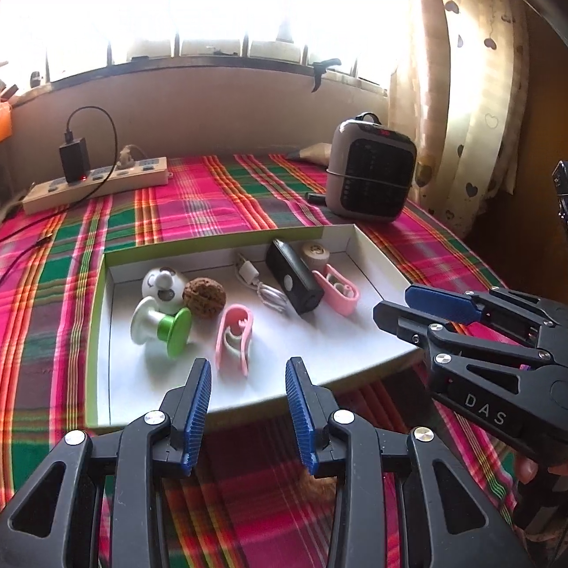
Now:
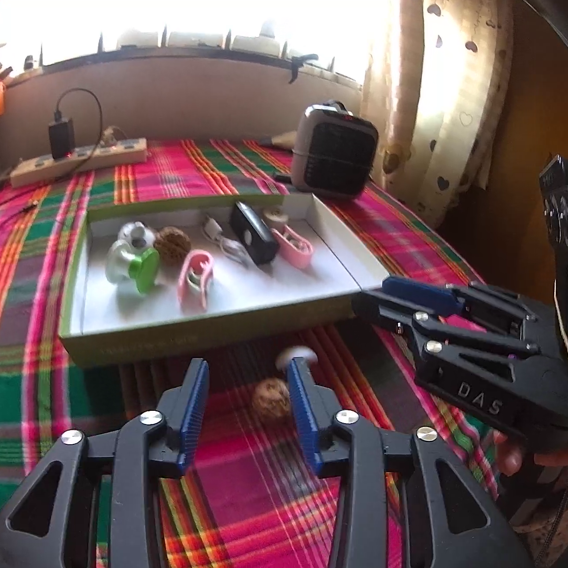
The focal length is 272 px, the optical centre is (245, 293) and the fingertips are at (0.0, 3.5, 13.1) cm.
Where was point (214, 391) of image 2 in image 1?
[259, 468]
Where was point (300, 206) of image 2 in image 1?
[340, 238]
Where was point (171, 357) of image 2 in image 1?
[211, 435]
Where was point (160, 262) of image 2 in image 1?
[193, 319]
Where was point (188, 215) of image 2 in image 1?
[219, 254]
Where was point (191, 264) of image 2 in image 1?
[228, 322]
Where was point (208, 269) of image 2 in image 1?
[248, 328]
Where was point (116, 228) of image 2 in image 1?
[139, 274]
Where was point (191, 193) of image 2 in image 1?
[220, 225]
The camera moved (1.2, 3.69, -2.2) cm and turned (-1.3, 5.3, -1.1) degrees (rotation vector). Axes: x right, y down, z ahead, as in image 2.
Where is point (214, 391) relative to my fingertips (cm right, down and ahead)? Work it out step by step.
Match in image 1: (259, 468)
Lens distortion: too large to triangulate
Depth by eye ≈ 15.5 cm
Right of the camera ≈ -1.9 cm
Down from the camera ≈ 5.8 cm
Offset = (right, down, depth) - fingertips = (-1.9, 5.8, 15.5) - (0.0, 3.5, 13.1) = (-1.9, 2.3, 2.4) cm
Between the fingers? no
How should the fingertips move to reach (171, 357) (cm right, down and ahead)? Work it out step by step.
Match in image 1: (211, 435)
Lens distortion: too large to triangulate
Depth by eye ≈ 16.6 cm
Right of the camera ≈ -4.7 cm
Down from the camera ≈ 4.1 cm
Offset = (right, down, depth) - fingertips = (-4.7, 4.1, 16.6) - (0.0, 3.5, 13.1) = (-4.7, 0.6, 3.5) cm
Between the fingers? no
